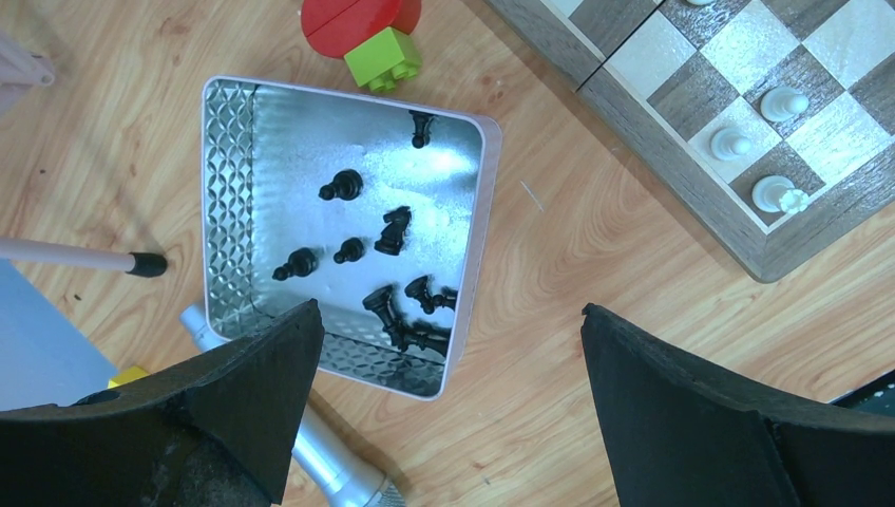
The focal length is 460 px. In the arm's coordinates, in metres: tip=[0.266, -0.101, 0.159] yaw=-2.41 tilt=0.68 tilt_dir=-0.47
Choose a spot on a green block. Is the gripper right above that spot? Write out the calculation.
Green block: at (383, 60)
Going straight down, the gripper lands at: (518, 228)
Error right in the picture ≈ -0.073 m
Error up in the picture ≈ 0.095 m
Picture right, in the arm's axes = (cos(yaw), sin(yaw)) = (cos(-2.41), sin(-2.41)) = (-0.744, -0.668)
Picture up, in the arm's axes = (-sin(yaw), cos(yaw)) = (0.668, -0.744)
Move = error right × picture right + error up × picture up = -0.073 × (-0.744, -0.668) + 0.095 × (0.668, -0.744) = (0.118, -0.022) m
New position = tip + move = (0.266, -0.101) + (0.118, -0.022) = (0.384, -0.123) m
Distance to move = √(0.118² + (-0.022)²) = 0.120 m
Lined up (within 0.02 m)? 0.120 ≥ 0.02, so no
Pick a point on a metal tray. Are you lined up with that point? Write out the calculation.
Metal tray: at (287, 132)
Going straight down, the gripper lands at: (518, 228)
Error right in the picture ≈ -0.157 m
Error up in the picture ≈ 0.057 m
Picture right, in the arm's axes = (cos(yaw), sin(yaw)) = (cos(-2.41), sin(-2.41)) = (-0.744, -0.668)
Picture up, in the arm's axes = (-sin(yaw), cos(yaw)) = (0.668, -0.744)
Move = error right × picture right + error up × picture up = -0.157 × (-0.744, -0.668) + 0.057 × (0.668, -0.744) = (0.155, 0.062) m
New position = tip + move = (0.266, -0.101) + (0.155, 0.062) = (0.421, -0.039) m
Distance to move = √(0.155² + 0.062²) = 0.167 m
Lined up (within 0.02 m)? 0.167 ≥ 0.02, so no
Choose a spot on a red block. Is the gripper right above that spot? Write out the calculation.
Red block: at (349, 34)
Going straight down, the gripper lands at: (518, 228)
Error right in the picture ≈ -0.092 m
Error up in the picture ≈ 0.110 m
Picture right, in the arm's axes = (cos(yaw), sin(yaw)) = (cos(-2.41), sin(-2.41)) = (-0.744, -0.668)
Picture up, in the arm's axes = (-sin(yaw), cos(yaw)) = (0.668, -0.744)
Move = error right × picture right + error up × picture up = -0.092 × (-0.744, -0.668) + 0.110 × (0.668, -0.744) = (0.142, -0.020) m
New position = tip + move = (0.266, -0.101) + (0.142, -0.020) = (0.408, -0.121) m
Distance to move = √(0.142² + (-0.020)²) = 0.143 m
Lined up (within 0.02 m)? 0.143 ≥ 0.02, so no
